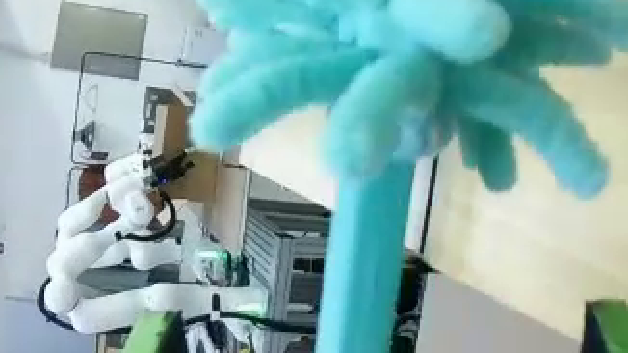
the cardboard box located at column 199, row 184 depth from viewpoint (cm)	246.1
